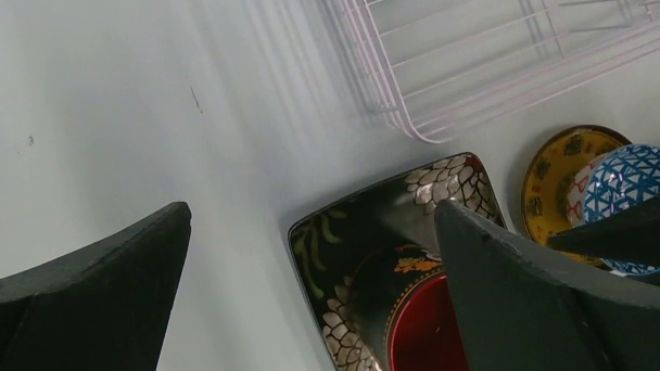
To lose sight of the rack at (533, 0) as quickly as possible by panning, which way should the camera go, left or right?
Left
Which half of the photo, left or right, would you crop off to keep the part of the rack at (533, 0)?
Left
